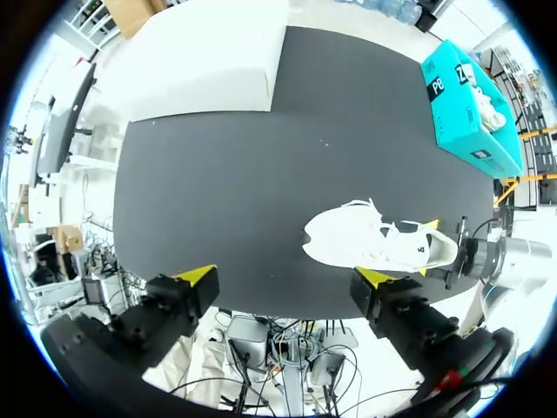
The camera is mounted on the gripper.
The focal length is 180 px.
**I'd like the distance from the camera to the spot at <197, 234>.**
32.2 cm.

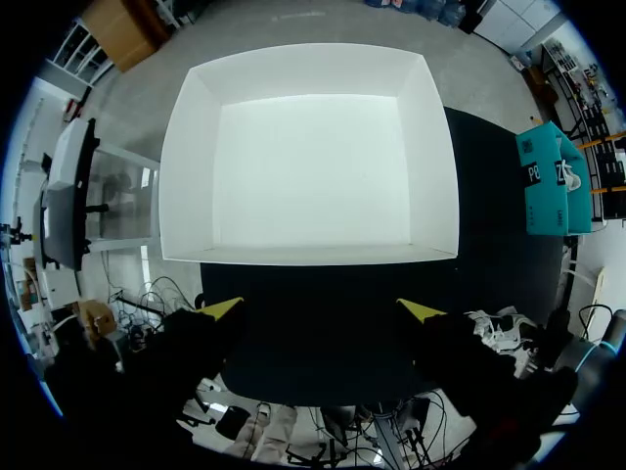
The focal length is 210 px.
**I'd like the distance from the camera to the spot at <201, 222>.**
31.1 cm.

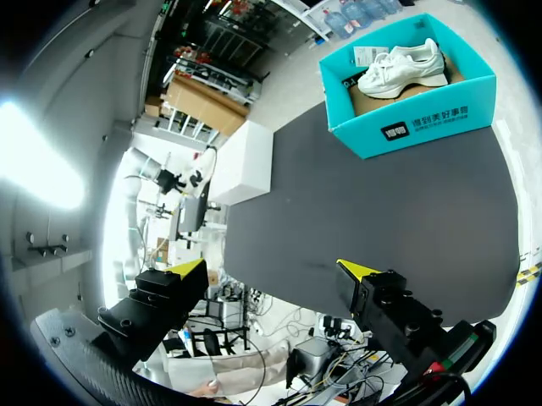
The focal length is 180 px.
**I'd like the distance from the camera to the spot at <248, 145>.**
69.9 cm.

